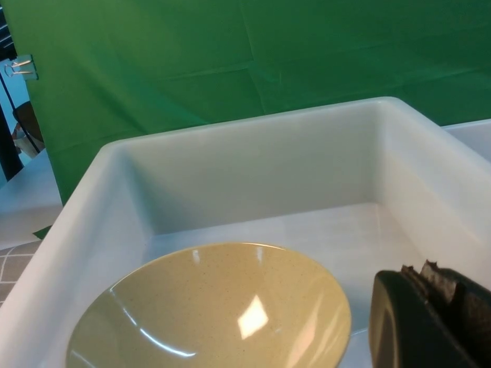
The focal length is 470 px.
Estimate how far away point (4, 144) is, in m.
1.389
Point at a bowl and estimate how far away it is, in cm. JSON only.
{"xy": [231, 304], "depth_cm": 46.1}
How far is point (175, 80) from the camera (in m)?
0.681
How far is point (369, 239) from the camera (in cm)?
61.3
